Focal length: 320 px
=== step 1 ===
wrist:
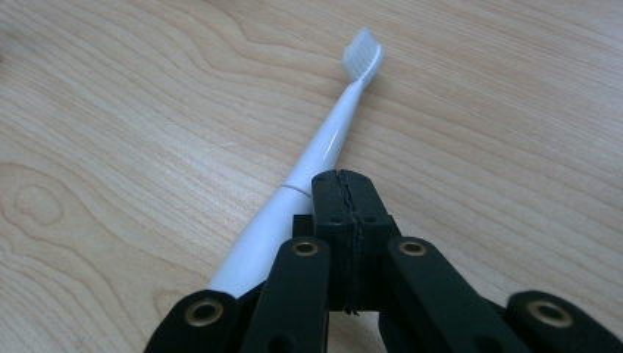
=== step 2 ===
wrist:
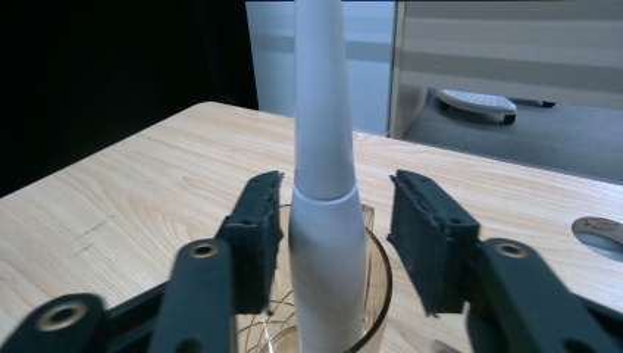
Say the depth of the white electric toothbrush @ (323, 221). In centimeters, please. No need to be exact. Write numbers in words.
eight centimetres
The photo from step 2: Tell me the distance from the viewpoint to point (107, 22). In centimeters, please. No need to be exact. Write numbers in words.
one hundred six centimetres
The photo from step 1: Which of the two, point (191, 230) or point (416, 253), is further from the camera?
point (191, 230)
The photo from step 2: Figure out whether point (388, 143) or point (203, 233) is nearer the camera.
point (203, 233)
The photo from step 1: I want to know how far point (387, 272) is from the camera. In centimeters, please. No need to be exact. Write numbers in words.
seven centimetres
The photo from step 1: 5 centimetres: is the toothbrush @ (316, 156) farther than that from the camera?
yes
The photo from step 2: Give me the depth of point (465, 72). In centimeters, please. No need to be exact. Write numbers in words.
one hundred sixteen centimetres
